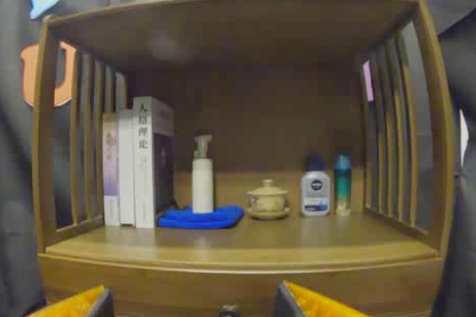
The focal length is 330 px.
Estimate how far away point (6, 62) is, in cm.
114.8
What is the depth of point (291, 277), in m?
0.343
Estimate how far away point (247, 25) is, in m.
0.482
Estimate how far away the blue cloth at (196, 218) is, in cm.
60.8
